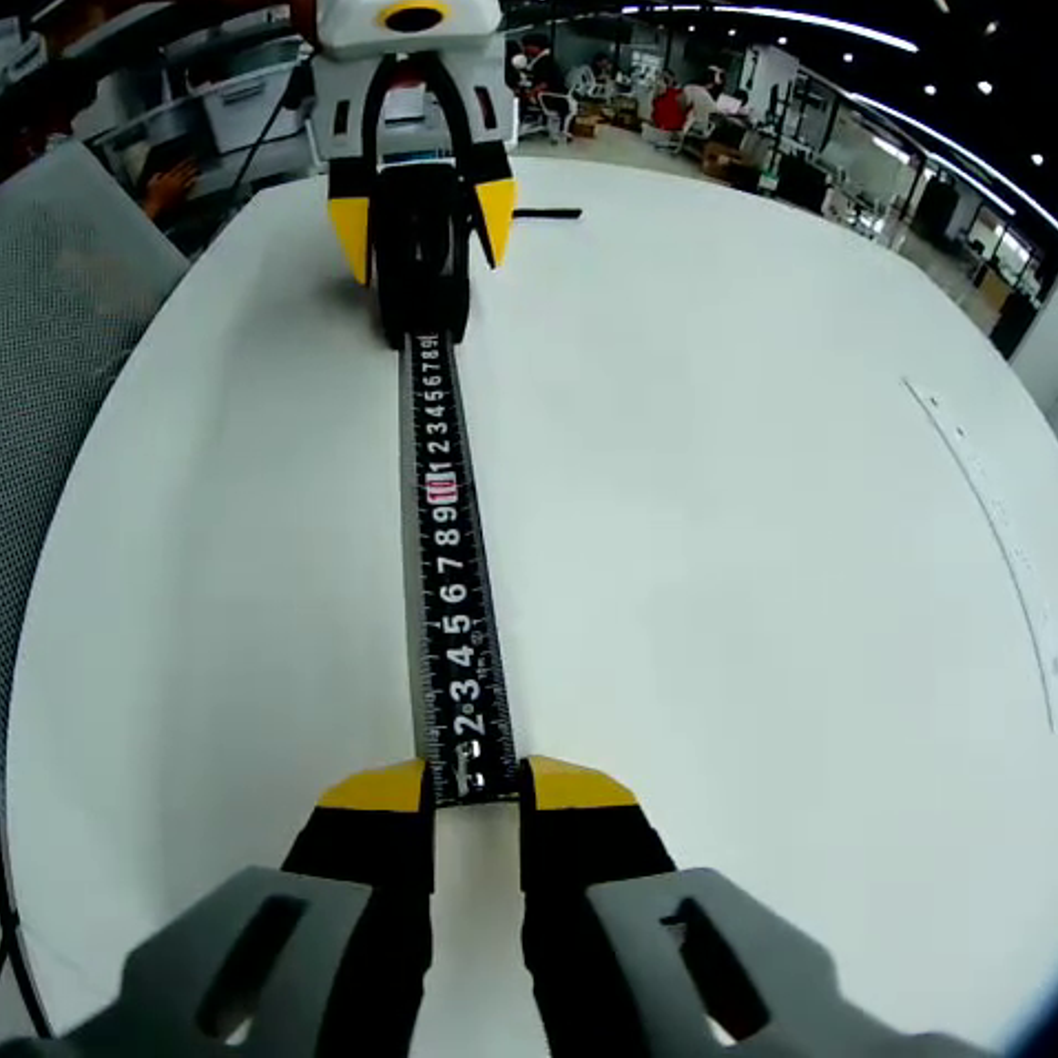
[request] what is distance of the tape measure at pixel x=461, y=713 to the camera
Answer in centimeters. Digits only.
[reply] 12.3
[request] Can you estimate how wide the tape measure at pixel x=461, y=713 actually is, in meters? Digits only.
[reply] 0.024
